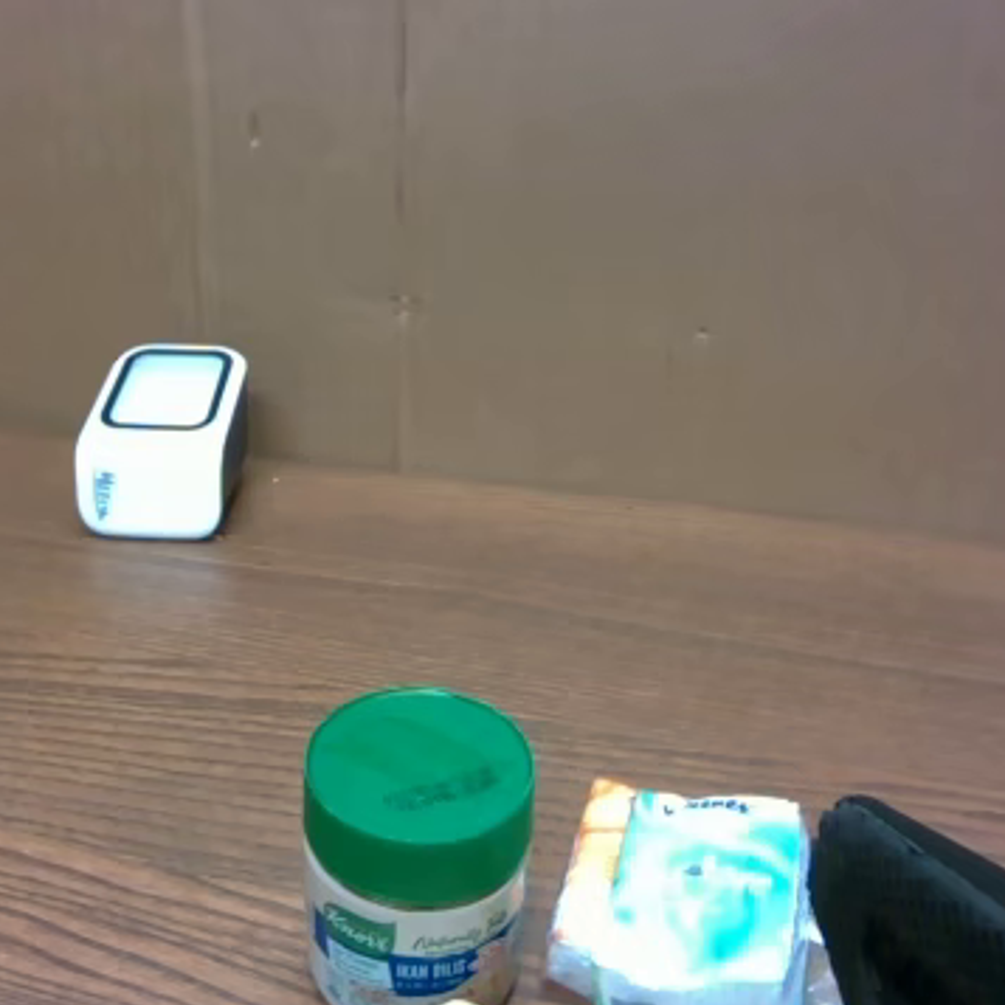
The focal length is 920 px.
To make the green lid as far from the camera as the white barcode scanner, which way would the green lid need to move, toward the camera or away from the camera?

away from the camera

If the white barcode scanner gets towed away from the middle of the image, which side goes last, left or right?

right

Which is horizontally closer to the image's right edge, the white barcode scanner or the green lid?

the green lid

